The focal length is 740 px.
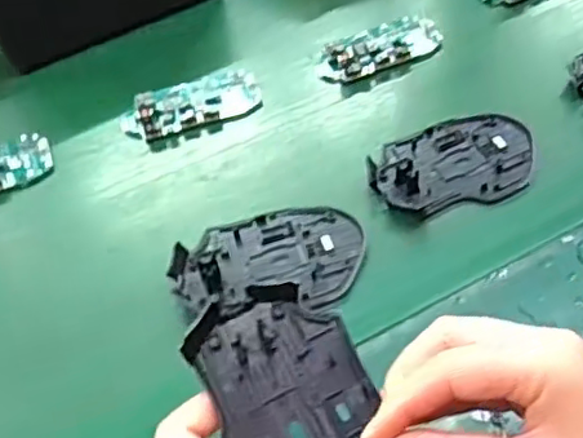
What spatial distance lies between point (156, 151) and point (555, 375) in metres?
0.344

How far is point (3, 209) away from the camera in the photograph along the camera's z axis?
0.511 meters

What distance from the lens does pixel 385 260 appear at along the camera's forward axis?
17.82 inches

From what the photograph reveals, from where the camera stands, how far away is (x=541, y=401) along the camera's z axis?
0.266 m

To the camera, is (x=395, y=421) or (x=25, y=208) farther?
(x=25, y=208)

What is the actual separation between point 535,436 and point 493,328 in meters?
0.045

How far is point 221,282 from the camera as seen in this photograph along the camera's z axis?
44.6 cm

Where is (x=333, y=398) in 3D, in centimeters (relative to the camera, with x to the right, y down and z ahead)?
(1.8, 7.6, 31.5)

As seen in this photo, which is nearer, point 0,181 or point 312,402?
point 312,402

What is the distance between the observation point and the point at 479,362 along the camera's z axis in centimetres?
27.3

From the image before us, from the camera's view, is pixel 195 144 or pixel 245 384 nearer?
pixel 245 384

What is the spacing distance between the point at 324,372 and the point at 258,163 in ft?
0.731

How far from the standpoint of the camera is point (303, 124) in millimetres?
526

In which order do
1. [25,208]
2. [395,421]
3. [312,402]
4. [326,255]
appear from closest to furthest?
[395,421]
[312,402]
[326,255]
[25,208]

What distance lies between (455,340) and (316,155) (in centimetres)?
24.0

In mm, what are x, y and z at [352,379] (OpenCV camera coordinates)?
(27, 69, 318)

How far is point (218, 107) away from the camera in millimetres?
540

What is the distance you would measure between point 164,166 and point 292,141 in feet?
0.293

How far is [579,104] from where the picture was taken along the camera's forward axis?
522 mm

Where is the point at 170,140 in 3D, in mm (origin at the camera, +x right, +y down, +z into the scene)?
(-85, -56, 535)

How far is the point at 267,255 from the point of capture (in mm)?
456

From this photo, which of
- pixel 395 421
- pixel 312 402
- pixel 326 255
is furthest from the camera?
pixel 326 255

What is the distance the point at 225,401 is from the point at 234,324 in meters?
0.032
